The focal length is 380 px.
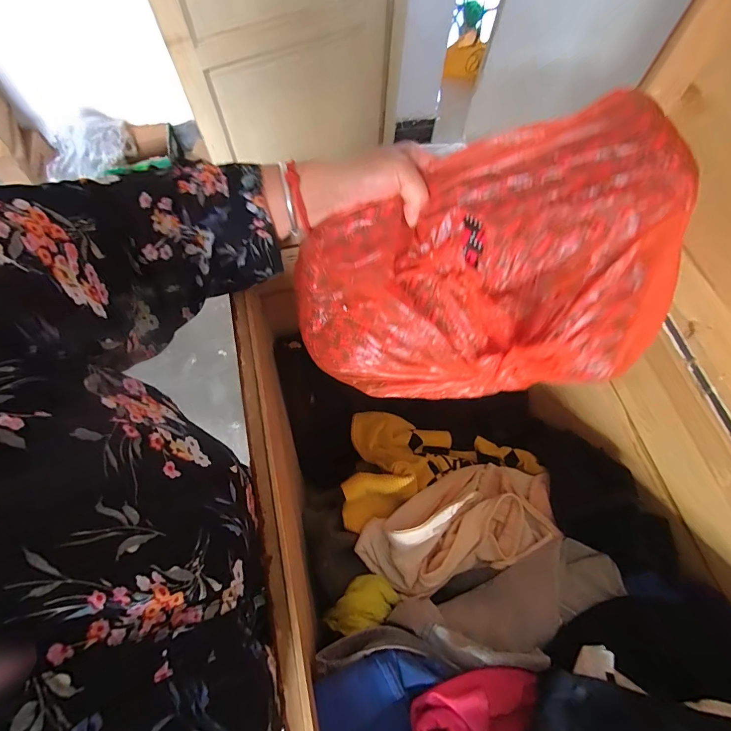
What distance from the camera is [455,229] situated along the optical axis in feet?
1.066

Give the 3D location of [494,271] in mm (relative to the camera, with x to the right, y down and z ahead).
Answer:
(108, -79, 321)

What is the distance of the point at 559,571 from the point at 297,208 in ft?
1.593

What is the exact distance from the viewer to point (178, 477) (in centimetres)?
24.1

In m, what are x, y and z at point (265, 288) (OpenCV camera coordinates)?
(-0.144, -0.111, 0.551)

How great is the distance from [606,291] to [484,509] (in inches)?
12.91

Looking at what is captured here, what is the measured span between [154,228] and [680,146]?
40.9cm

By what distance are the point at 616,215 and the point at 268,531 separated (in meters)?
0.376

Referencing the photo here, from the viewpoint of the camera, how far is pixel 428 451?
0.609 meters

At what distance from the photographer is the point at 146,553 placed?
20.8 centimetres

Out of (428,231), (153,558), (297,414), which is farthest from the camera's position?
(297,414)

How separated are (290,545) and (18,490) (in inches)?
11.08

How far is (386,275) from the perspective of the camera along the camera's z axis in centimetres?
33.2

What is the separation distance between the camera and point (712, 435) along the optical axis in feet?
1.218

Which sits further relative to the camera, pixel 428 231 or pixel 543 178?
pixel 428 231

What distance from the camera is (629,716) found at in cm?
29.2

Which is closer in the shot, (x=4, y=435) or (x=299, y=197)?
(x=4, y=435)

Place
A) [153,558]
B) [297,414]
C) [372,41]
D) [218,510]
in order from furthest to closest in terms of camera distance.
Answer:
[372,41], [297,414], [218,510], [153,558]

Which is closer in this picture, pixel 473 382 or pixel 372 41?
pixel 473 382

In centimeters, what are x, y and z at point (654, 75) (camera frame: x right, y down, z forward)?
(28.9, -29.1, 38.3)

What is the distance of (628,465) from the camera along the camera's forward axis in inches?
19.52

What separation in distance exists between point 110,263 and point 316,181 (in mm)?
187

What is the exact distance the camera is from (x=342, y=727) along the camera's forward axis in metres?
0.324
